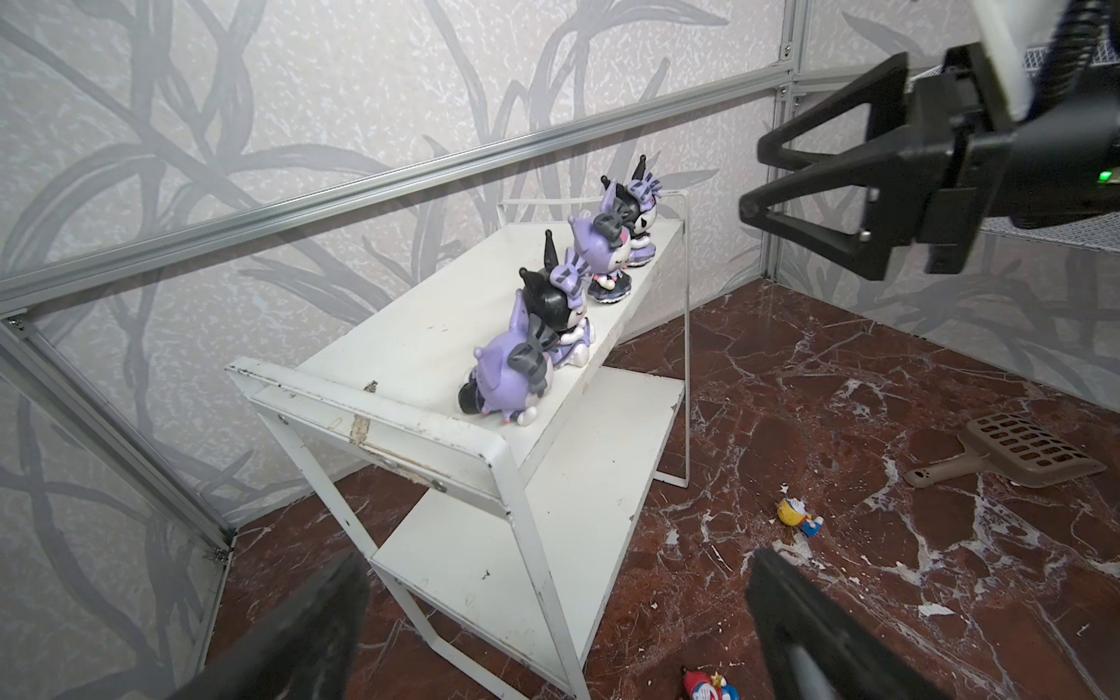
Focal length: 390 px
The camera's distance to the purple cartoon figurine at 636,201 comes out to 9.5 inches.
